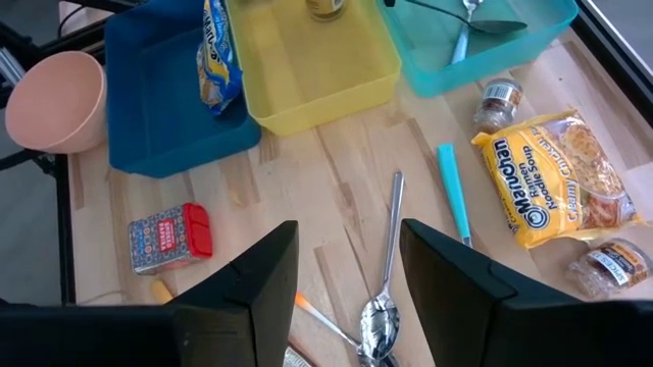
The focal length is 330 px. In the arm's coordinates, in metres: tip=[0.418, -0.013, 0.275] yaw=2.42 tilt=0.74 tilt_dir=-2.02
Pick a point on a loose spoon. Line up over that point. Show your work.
Loose spoon: pixel (385, 296)
Going straight down, the gripper lands at: (394, 281)
Error right in the image ≈ -0.011 m
Error up in the image ≈ -0.016 m
Image right, in the arm's axes = (cos(yaw), sin(yaw)) = (cos(2.42), sin(2.42)) = (-0.751, 0.661)
Image up, in the arm's axes = (-sin(yaw), cos(yaw)) = (-0.661, -0.751)
Move = error right × image right + error up × image up = -0.011 × (-0.751, 0.661) + (-0.016) × (-0.661, -0.751) = (0.019, 0.005) m
New position = tip + move = (0.418, -0.013) + (0.019, 0.005) = (0.437, -0.008) m
Distance to move = √(0.019² + 0.005²) = 0.01965 m
Already lined up (within 0.02 m)? 0.01965 < 0.02, so yes
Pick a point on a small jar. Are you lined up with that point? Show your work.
Small jar: pixel (498, 97)
Going straight down, the gripper lands at: (394, 281)
Error right in the image ≈ 0.129 m
Error up in the image ≈ 0.194 m
Image right, in the arm's axes = (cos(yaw), sin(yaw)) = (cos(2.42), sin(2.42)) = (-0.751, 0.661)
Image up, in the arm's axes = (-sin(yaw), cos(yaw)) = (-0.661, -0.751)
Move = error right × image right + error up × image up = 0.129 × (-0.751, 0.661) + 0.194 × (-0.661, -0.751) = (-0.225, -0.060) m
New position = tip + move = (0.418, -0.013) + (-0.225, -0.060) = (0.193, -0.073) m
Distance to move = √((-0.225)² + (-0.060)²) = 0.233 m
Lined up (within 0.02 m)? 0.233 ≥ 0.02, so no
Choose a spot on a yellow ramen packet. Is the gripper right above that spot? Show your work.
Yellow ramen packet: pixel (556, 189)
Going straight down, the gripper lands at: (394, 281)
Error right in the image ≈ 0.165 m
Error up in the image ≈ 0.083 m
Image right, in the arm's axes = (cos(yaw), sin(yaw)) = (cos(2.42), sin(2.42)) = (-0.751, 0.661)
Image up, in the arm's axes = (-sin(yaw), cos(yaw)) = (-0.661, -0.751)
Move = error right × image right + error up × image up = 0.165 × (-0.751, 0.661) + 0.083 × (-0.661, -0.751) = (-0.179, 0.047) m
New position = tip + move = (0.418, -0.013) + (-0.179, 0.047) = (0.239, 0.034) m
Distance to move = √((-0.179)² + 0.047²) = 0.185 m
Lined up (within 0.02 m)? 0.185 ≥ 0.02, so no
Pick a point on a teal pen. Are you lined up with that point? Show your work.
Teal pen: pixel (453, 194)
Going straight down, the gripper lands at: (394, 281)
Error right in the image ≈ 0.072 m
Error up in the image ≈ 0.092 m
Image right, in the arm's axes = (cos(yaw), sin(yaw)) = (cos(2.42), sin(2.42)) = (-0.751, 0.661)
Image up, in the arm's axes = (-sin(yaw), cos(yaw)) = (-0.661, -0.751)
Move = error right × image right + error up × image up = 0.072 × (-0.751, 0.661) + 0.092 × (-0.661, -0.751) = (-0.115, -0.022) m
New position = tip + move = (0.418, -0.013) + (-0.115, -0.022) = (0.303, -0.035) m
Distance to move = √((-0.115)² + (-0.022)²) = 0.117 m
Lined up (within 0.02 m)? 0.117 ≥ 0.02, so no
